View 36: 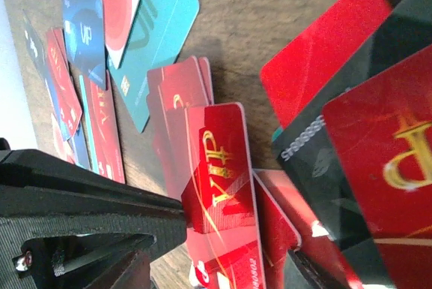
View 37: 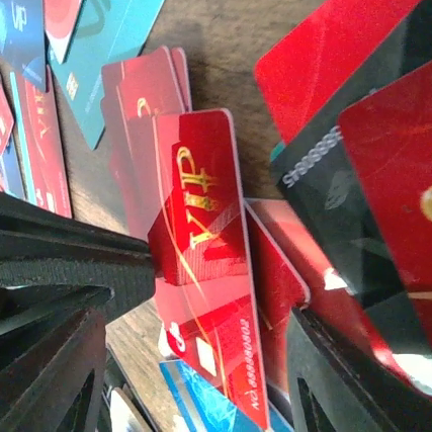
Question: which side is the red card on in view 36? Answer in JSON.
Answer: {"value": "right"}

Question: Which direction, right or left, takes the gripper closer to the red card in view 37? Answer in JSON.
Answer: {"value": "right"}

